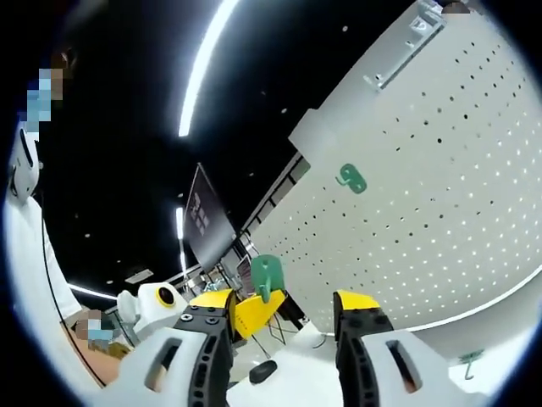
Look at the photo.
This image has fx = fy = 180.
Estimate how far from the lens pixel (318, 124) is. Write numbers in words. -> Two hundred sixty-four centimetres.
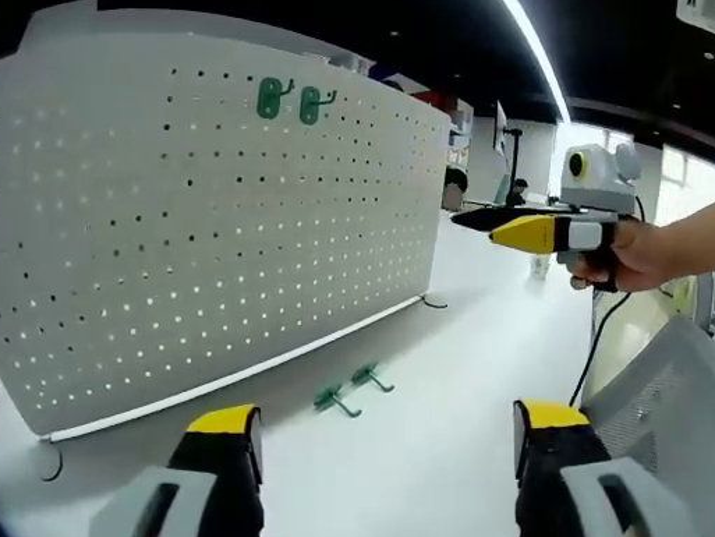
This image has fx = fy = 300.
Estimate how far from the lens pixel (604, 120) is. Write numbers in words. -> Three hundred forty-three centimetres.
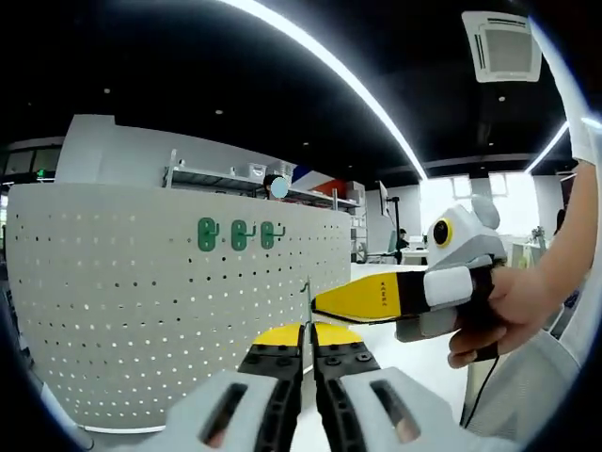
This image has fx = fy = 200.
Estimate how far from the lens pixel (420, 267) is. Write numbers in words. -> One hundred fifty-two centimetres.
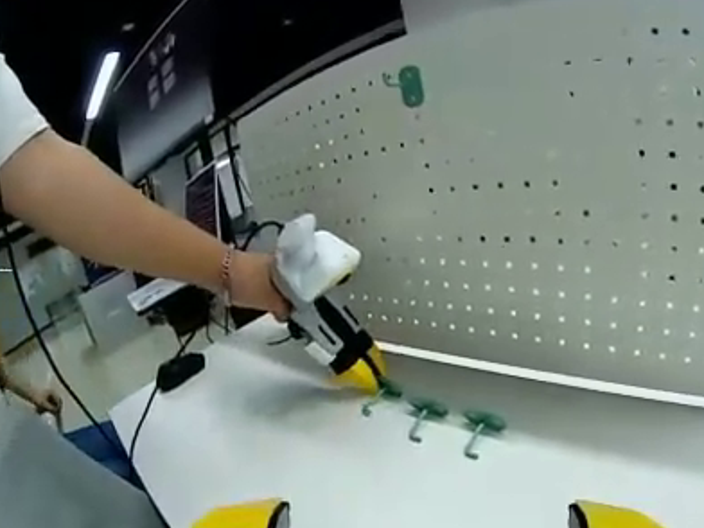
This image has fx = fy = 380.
Estimate how far from the lens pixel (464, 518) is. Write numbers in words. -> Twenty-two centimetres.
